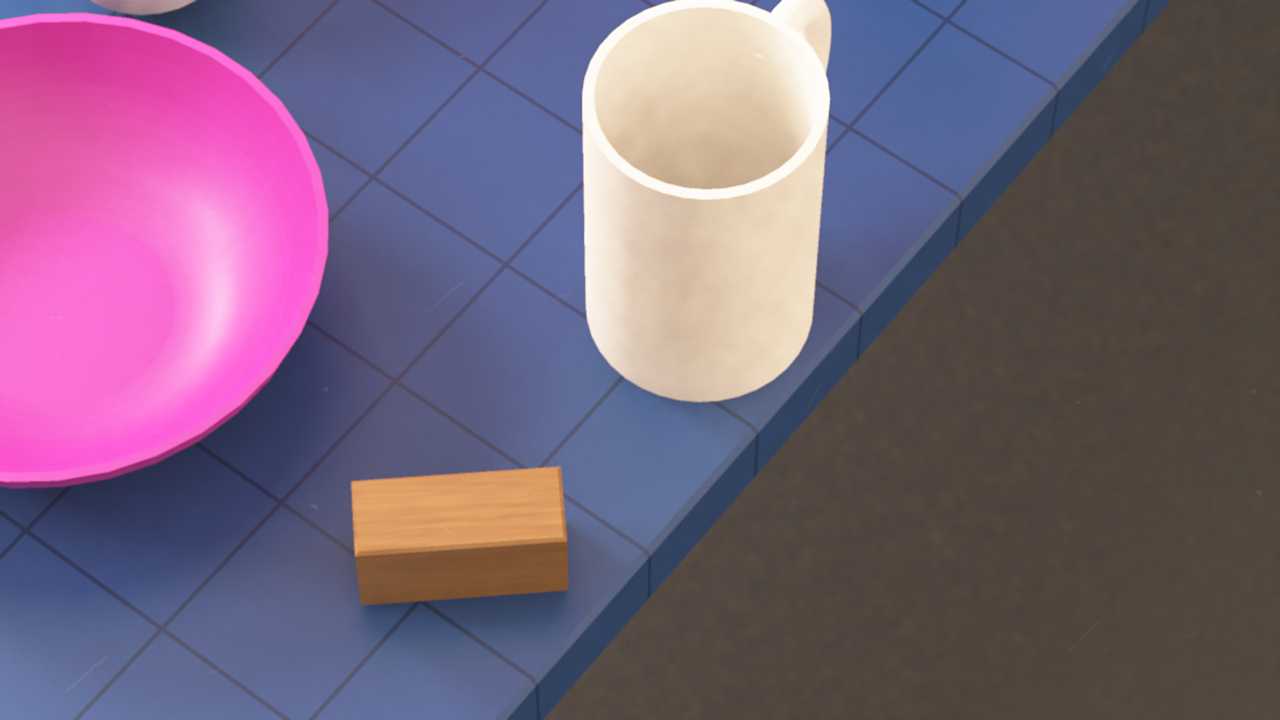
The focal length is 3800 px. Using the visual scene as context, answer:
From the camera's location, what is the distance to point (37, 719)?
1.091 metres

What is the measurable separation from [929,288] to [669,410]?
30.46 inches

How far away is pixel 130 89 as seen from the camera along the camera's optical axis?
117.8 cm

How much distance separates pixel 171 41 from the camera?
3.821 ft

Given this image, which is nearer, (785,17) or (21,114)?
(785,17)

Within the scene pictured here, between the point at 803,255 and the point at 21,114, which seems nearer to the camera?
the point at 803,255

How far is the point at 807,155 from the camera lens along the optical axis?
3.487 feet

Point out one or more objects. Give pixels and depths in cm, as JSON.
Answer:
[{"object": "mug", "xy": [695, 253], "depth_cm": 107.9}]

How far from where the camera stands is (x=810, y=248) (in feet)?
3.652

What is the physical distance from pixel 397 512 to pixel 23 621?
0.381 ft

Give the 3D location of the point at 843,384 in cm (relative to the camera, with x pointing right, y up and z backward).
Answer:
(10.1, -1.2, -187.6)

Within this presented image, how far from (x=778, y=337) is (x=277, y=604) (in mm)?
168

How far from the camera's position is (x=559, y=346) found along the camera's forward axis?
1.158 m

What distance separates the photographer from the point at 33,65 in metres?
1.175

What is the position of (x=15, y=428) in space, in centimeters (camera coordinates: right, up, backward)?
(-18.7, -2.1, -113.7)

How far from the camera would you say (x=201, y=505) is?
112.8cm

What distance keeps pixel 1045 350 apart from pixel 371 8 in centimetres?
73.0
